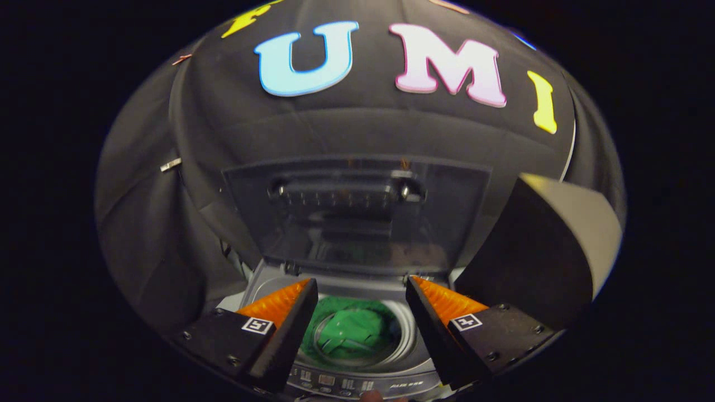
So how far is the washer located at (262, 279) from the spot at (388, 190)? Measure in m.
0.305
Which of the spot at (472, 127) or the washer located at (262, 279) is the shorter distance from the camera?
washer located at (262, 279)
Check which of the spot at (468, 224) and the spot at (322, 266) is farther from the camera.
spot at (322, 266)
